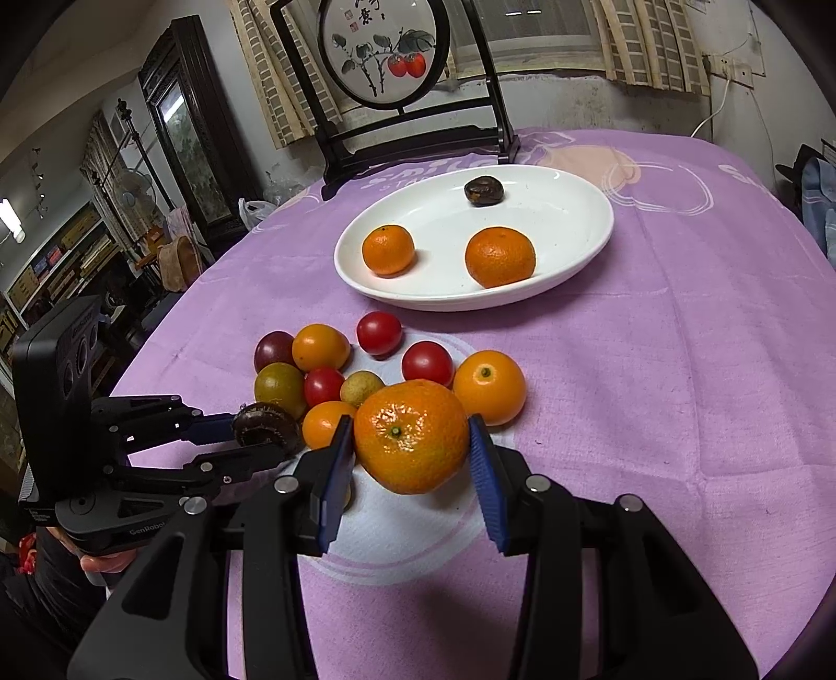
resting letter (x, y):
no resting letter in this image
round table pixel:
679,366
